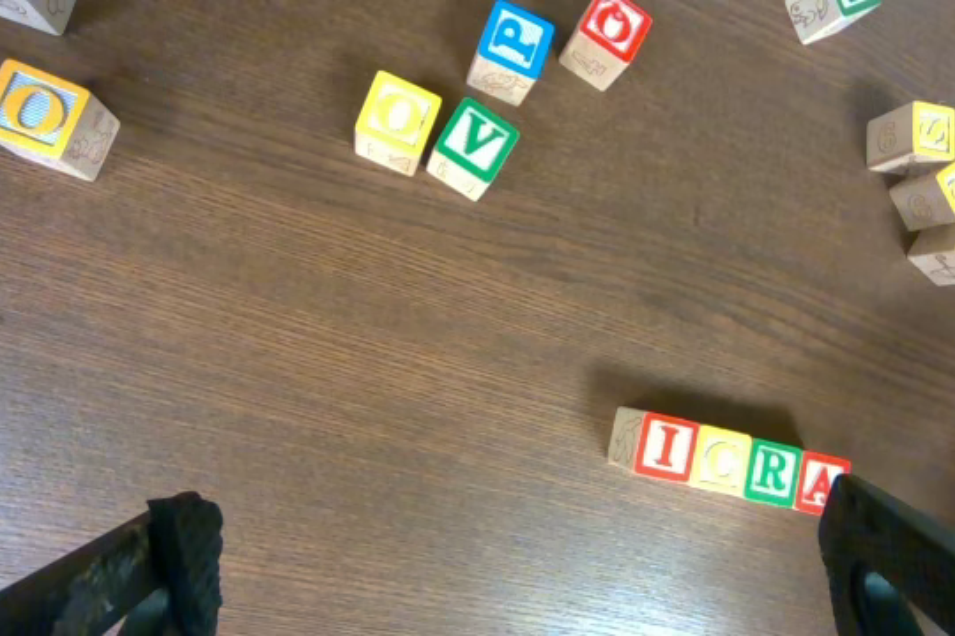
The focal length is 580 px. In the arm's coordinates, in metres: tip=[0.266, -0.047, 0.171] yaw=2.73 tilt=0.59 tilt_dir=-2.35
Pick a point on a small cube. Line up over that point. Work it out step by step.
Small cube: at (913, 135)
Going straight down, the gripper lands at: (407, 424)
Error right in the picture ~ 0.275 m
Error up in the picture ~ 0.160 m
Picture right, in the arm's axes = (cos(yaw), sin(yaw)) = (cos(2.73), sin(2.73)) = (-0.916, 0.400)
Picture up, in the arm's axes = (-sin(yaw), cos(yaw)) = (-0.400, -0.916)
Move = error right * picture right + error up * picture up = 0.275 * (-0.916, 0.400) + 0.160 * (-0.400, -0.916) = (-0.316, -0.037) m
Goal = tip + move = (0.266, -0.047) + (-0.316, -0.037) = (-0.050, -0.084) m
Length of the move = sqrt((-0.316)**2 + (-0.037)**2) = 0.318 m
Lined up before moving (within 0.02 m)? 0.318 >= 0.02, so no
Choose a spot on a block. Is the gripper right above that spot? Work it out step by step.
Block: at (39, 115)
Going straight down, the gripper lands at: (407, 424)
Error right in the picture ~ -0.145 m
Error up in the picture ~ 0.120 m
Picture right, in the arm's axes = (cos(yaw), sin(yaw)) = (cos(2.73), sin(2.73)) = (-0.916, 0.400)
Picture up, in the arm's axes = (-sin(yaw), cos(yaw)) = (-0.400, -0.916)
Move = error right * picture right + error up * picture up = -0.145 * (-0.916, 0.400) + 0.120 * (-0.400, -0.916) = (0.085, -0.168) m
Goal = tip + move = (0.266, -0.047) + (0.085, -0.168) = (0.351, -0.215) m
Length of the move = sqrt(0.085**2 + (-0.168)**2) = 0.188 m
Lined up (within 0.02 m)? 0.188 >= 0.02, so no
